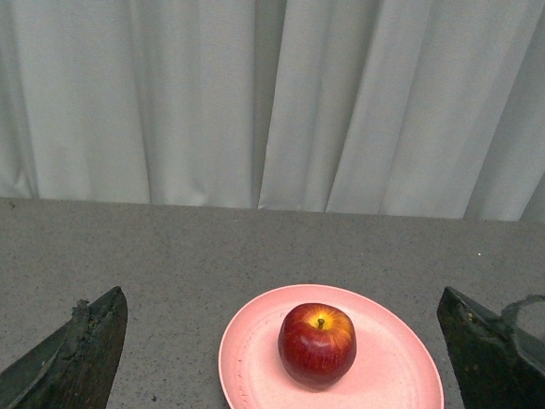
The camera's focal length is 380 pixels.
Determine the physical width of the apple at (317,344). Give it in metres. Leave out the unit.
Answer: 0.074
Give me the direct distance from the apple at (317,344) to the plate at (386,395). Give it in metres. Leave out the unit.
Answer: 0.107
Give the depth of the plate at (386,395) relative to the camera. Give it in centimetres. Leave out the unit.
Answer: 38.4
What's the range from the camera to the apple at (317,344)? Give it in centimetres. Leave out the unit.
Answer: 34.9
